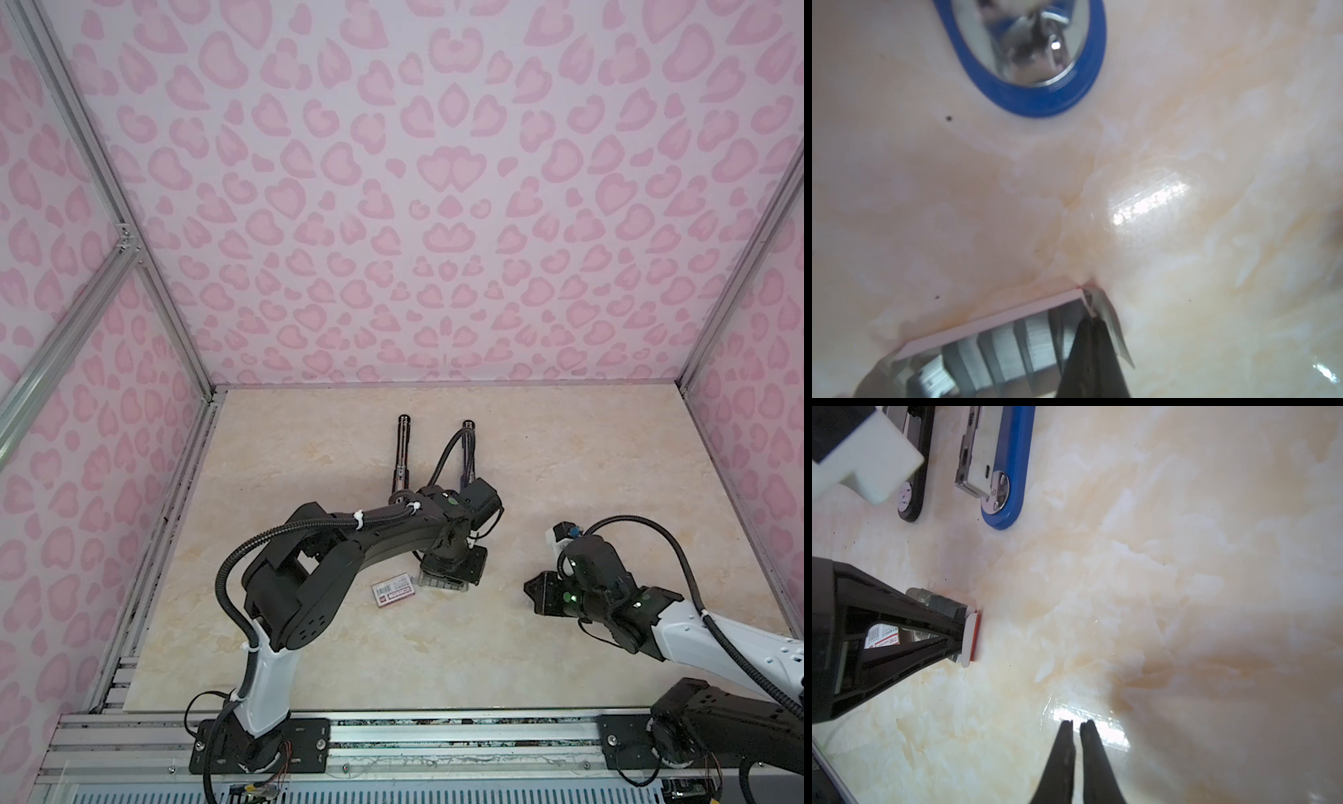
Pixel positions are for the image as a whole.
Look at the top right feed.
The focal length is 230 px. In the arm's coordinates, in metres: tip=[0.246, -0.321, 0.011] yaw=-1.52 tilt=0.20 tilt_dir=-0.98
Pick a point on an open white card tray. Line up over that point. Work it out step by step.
Open white card tray: at (991, 322)
Spot straight below the gripper: (1086, 325)
Error right in the picture ≈ -0.036 m
Error up in the picture ≈ 0.012 m
Picture right, in the arm's axes = (cos(yaw), sin(yaw)) = (cos(-1.52), sin(-1.52)) = (0.051, -0.999)
Picture up, in the arm's axes = (-sin(yaw), cos(yaw)) = (0.999, 0.051)
Move = error right * picture right + error up * picture up = -0.036 * (0.051, -0.999) + 0.012 * (0.999, 0.051) = (0.010, 0.037) m
Goal = tip + move = (0.246, -0.321) + (0.010, 0.037) = (0.256, -0.284) m
Length of the move = sqrt(0.010^2 + 0.037^2) = 0.038 m
Lined up already (within 0.02 m)? 0.038 >= 0.02, so no
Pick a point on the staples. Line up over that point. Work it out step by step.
Staples: at (1002, 349)
Spot straight below the gripper: (1086, 325)
Error right in the picture ≈ -0.033 m
Error up in the picture ≈ 0.003 m
Picture right, in the arm's axes = (cos(yaw), sin(yaw)) = (cos(-1.52), sin(-1.52)) = (0.051, -0.999)
Picture up, in the arm's axes = (-sin(yaw), cos(yaw)) = (0.999, 0.051)
Move = error right * picture right + error up * picture up = -0.033 * (0.051, -0.999) + 0.003 * (0.999, 0.051) = (0.001, 0.033) m
Goal = tip + move = (0.246, -0.321) + (0.001, 0.033) = (0.247, -0.288) m
Length of the move = sqrt(0.001^2 + 0.033^2) = 0.033 m
Lined up already (within 0.02 m)? 0.033 >= 0.02, so no
